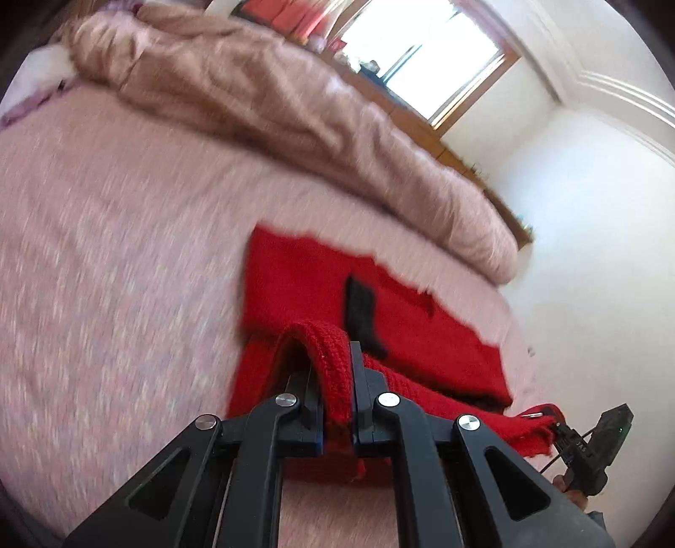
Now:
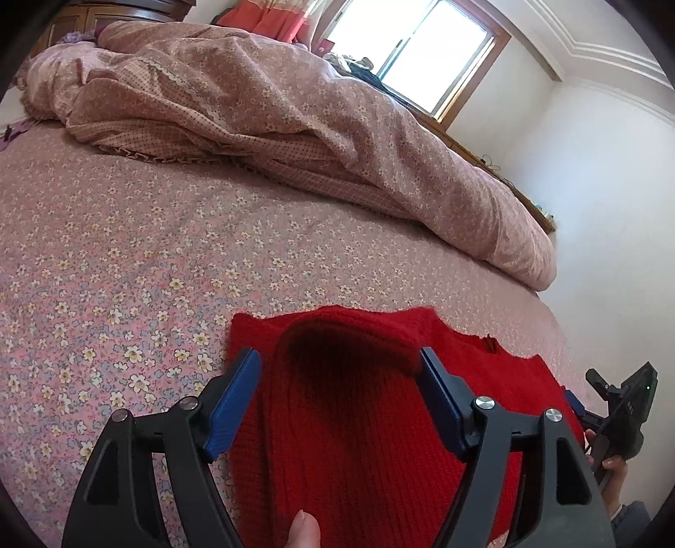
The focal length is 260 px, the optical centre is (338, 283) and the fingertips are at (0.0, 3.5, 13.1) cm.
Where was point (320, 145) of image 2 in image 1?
[317, 139]
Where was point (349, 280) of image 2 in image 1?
[322, 233]
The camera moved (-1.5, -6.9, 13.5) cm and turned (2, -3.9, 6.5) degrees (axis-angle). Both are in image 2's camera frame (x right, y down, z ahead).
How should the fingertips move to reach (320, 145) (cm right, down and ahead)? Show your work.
In image 1: (317, 139)
Lens distortion: too large to triangulate
Estimated depth ≈ 29.7 cm
Right of the camera ≈ -2.2 cm
Down from the camera ≈ -17.5 cm
Offset = (right, down, depth) − fingertips = (-2.2, -17.5, 29.7) − (0.0, 3.5, 13.1) = (-2.2, -21.0, 16.6) cm
Would the fingertips close on that exact spot? no
